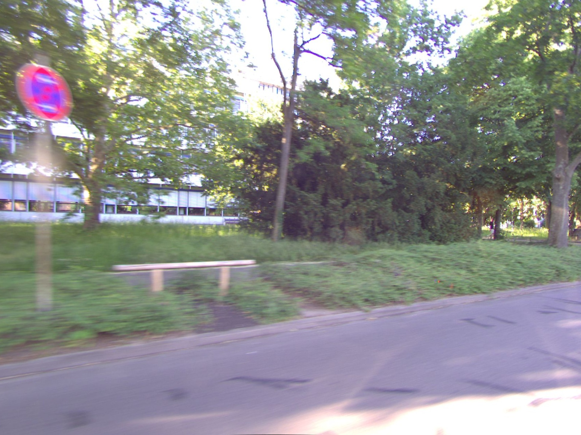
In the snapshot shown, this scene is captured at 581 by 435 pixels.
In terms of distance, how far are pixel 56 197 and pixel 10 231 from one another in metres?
28.2

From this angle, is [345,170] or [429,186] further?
[429,186]

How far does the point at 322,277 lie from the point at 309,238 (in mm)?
7175

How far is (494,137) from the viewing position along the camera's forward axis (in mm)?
18498

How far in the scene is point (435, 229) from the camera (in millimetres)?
17454

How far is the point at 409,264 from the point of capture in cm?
805

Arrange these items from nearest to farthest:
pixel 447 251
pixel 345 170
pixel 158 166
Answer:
1. pixel 447 251
2. pixel 345 170
3. pixel 158 166

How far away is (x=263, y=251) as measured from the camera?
1160 cm

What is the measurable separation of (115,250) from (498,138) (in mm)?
17256

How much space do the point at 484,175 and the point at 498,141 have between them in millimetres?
1746

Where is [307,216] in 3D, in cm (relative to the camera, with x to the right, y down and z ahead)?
(65, -4, 1379)

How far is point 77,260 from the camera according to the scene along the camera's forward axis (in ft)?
28.5

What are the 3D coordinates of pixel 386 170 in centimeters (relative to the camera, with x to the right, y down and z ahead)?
(425, -201, 1612)

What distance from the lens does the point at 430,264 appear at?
26.9 ft

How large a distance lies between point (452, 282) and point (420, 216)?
1261 cm

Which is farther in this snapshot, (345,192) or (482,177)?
(482,177)

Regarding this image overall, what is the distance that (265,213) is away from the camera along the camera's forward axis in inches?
599

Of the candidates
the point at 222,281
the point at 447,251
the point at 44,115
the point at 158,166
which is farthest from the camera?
the point at 158,166

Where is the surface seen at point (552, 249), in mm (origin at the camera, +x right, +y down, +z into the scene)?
(8238, 988, 11588)

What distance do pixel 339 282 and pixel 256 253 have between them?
4963 millimetres

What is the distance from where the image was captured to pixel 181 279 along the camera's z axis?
668cm

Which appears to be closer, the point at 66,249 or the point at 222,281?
the point at 222,281

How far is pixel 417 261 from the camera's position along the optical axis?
865 cm
